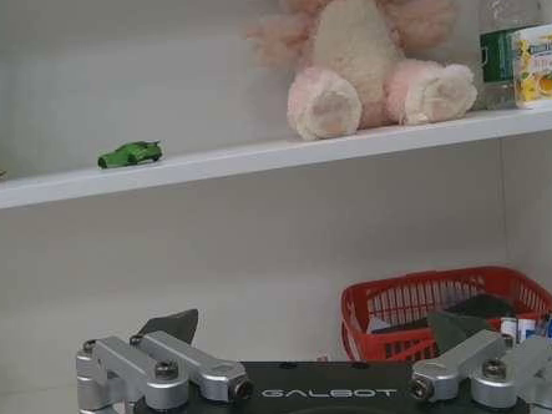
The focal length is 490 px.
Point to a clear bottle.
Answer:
(504, 19)

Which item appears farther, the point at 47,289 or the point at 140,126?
the point at 47,289

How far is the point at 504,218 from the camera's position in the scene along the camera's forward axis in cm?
70.7

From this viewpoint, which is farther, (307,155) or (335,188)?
(335,188)

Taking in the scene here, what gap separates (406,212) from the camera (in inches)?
28.00

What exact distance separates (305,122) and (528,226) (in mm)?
350

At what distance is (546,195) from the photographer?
0.569m

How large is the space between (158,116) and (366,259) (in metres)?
0.368

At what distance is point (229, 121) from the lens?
2.292 feet

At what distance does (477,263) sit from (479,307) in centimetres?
7.5

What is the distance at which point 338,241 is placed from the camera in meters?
0.725

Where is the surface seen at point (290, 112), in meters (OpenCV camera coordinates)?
(0.016, -0.100, 0.522)

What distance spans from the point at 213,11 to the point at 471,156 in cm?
41.4

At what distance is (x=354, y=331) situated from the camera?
58.7 cm

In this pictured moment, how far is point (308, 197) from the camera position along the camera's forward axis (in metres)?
0.714

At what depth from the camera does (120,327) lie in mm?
769

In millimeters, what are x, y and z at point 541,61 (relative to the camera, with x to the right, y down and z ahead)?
(265, -145, 478)

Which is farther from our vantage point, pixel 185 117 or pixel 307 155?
pixel 185 117
